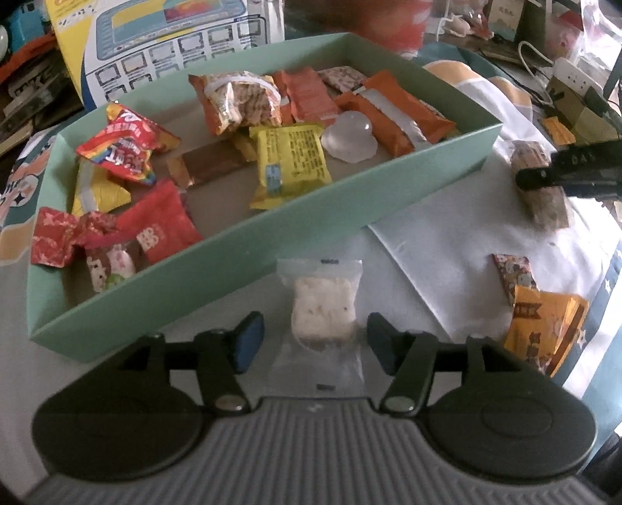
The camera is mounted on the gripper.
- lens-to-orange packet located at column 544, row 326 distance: 13.3 cm.
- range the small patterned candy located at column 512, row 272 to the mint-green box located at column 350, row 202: 13.4 cm.
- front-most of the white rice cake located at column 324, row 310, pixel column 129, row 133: The white rice cake located at column 324, row 310.
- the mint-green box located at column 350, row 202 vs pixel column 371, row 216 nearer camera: The mint-green box located at column 350, row 202.
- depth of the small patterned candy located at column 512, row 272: 17.9 cm.
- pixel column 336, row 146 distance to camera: 23.5 cm.
